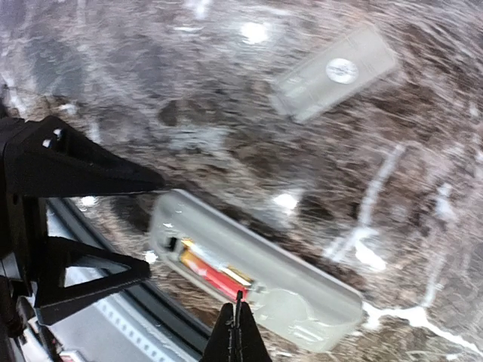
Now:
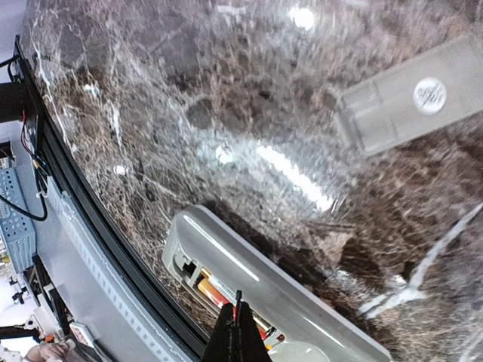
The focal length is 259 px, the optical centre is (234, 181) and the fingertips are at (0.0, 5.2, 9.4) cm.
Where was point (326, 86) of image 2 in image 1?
[263, 78]
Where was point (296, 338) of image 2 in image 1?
[275, 287]
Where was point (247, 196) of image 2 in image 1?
[212, 174]
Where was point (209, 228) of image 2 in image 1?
[187, 205]
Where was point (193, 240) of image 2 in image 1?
[175, 216]
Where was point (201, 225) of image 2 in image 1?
[180, 204]
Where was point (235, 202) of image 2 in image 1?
[204, 181]
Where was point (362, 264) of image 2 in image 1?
[316, 212]
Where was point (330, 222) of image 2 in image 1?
[283, 182]
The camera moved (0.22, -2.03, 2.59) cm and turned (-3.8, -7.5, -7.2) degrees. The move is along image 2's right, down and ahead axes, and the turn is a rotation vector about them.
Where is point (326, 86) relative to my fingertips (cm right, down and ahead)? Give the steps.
Same point in image 1: (263, 78)
Lens distortion: noticeable, but triangulation still works here
Corrected for the turn = (263, 78) rotated by (3.8, 7.5, 7.2) degrees = (314, 61)
Shift in y = 61 - 86 = -25 px
Pixels from centre = 61 - 181 = -120 px
Depth = (focal length * move down - pixels from centre * move ahead) / shift = (259 * (-2.03) - (-120) * 2.59) / (-25) = (-525.77 - (-310.8)) / (-25) = -214.97 / (-25) = 8.6 cm
Right of the camera ≈ 3.4 cm
Down from the camera ≈ -3.5 cm
From the fingertips = (right, down, depth) - fingertips = (3.4, -3.5, 8.6) - (0.0, 5.2, 9.4) = (3.4, -8.7, -0.8) cm
Is that point where the fingertips would close? no
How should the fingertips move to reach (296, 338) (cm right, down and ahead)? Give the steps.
Same point in image 1: (275, 287)
Lens distortion: too large to triangulate
Depth by eye ≈ 9.6 cm
Right of the camera ≈ 2.7 cm
Down from the camera ≈ 6.8 cm
From the fingertips = (right, down, depth) - fingertips = (2.7, 6.8, 9.6) - (0.0, 5.2, 9.4) = (2.7, 1.6, 0.2) cm
Is that point where the fingertips would close? maybe
